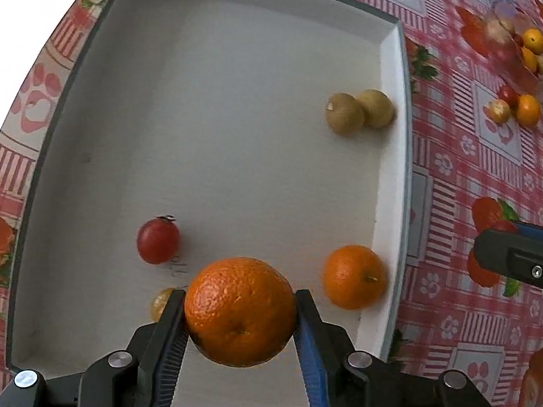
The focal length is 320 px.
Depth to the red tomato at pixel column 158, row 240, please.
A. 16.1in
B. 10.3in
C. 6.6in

C.

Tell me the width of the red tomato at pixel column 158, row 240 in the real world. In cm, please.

2.5cm

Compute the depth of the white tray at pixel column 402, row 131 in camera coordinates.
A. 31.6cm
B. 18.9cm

B.

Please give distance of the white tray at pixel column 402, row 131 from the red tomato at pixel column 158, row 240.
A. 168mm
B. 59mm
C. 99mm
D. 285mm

A.

